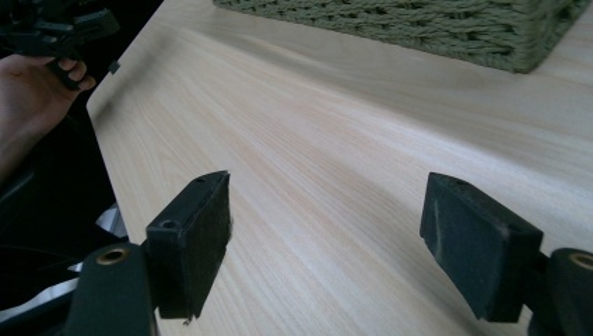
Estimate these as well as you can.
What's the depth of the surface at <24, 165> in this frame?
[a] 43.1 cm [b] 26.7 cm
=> a
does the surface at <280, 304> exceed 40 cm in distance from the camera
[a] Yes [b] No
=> b
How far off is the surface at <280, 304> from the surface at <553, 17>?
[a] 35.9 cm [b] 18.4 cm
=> b
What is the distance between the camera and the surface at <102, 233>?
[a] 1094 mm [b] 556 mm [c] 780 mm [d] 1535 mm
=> b
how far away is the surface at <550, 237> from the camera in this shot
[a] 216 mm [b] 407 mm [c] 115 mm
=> c
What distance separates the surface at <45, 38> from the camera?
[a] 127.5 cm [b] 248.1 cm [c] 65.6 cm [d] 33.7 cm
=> d
